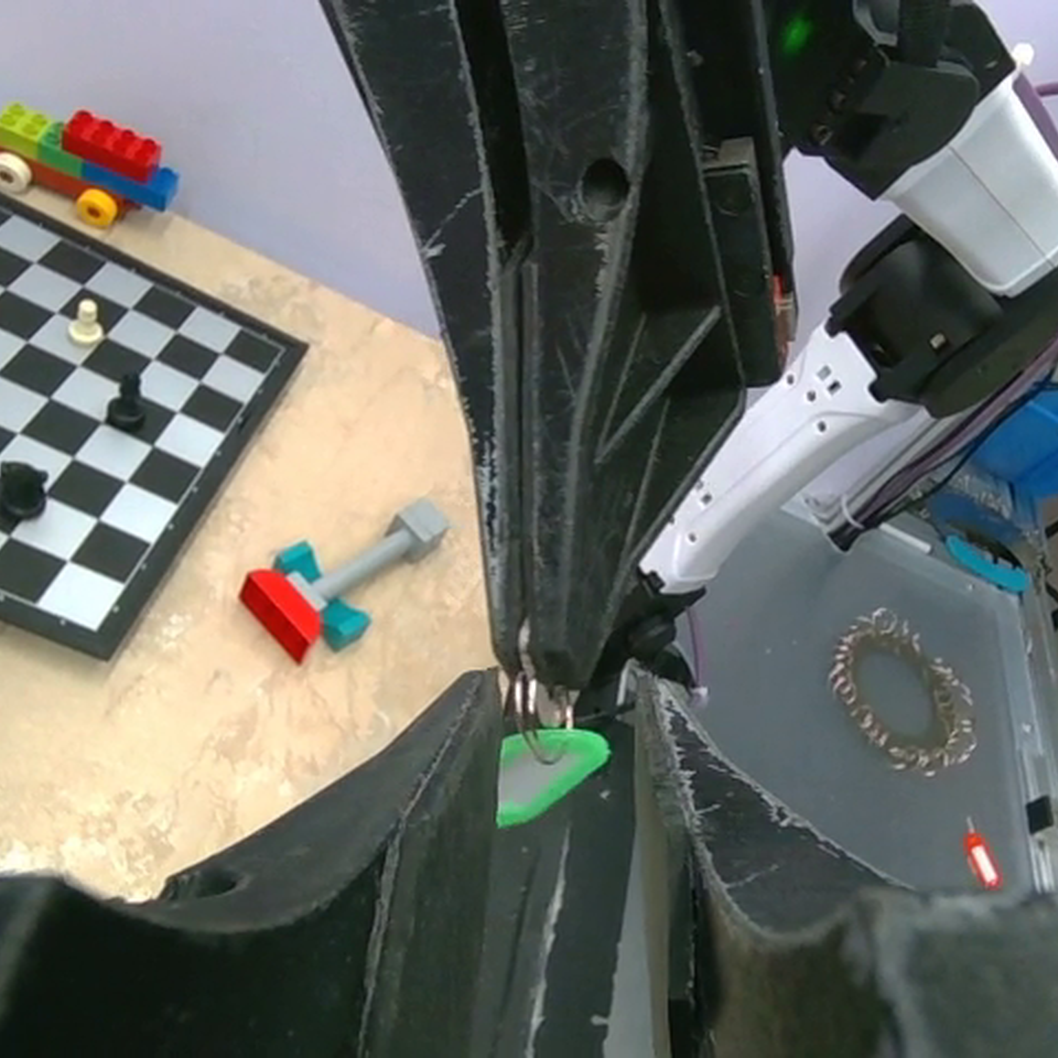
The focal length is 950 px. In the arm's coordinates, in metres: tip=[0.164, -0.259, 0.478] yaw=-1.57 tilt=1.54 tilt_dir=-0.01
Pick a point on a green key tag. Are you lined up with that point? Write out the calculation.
Green key tag: at (534, 783)
Where the gripper would land if lowered straight down: (535, 727)
Error right in the image ~ 0.005 m
Error up in the image ~ -0.003 m
Image right, in the arm's axes = (cos(yaw), sin(yaw)) = (cos(-1.57), sin(-1.57)) = (0.001, -1.000)
Image up, in the arm's axes = (-sin(yaw), cos(yaw)) = (1.000, 0.001)
Move = error right * image right + error up * image up = 0.005 * (0.001, -1.000) + (-0.003) * (1.000, 0.001) = (-0.003, -0.005) m
Target = tip + move = (0.164, -0.259) + (-0.003, -0.005) = (0.161, -0.264) m
Length of the move = sqrt((-0.003)**2 + (-0.005)**2) = 0.006 m
Lined up (within 0.02 m)? 0.006 < 0.02, so yes
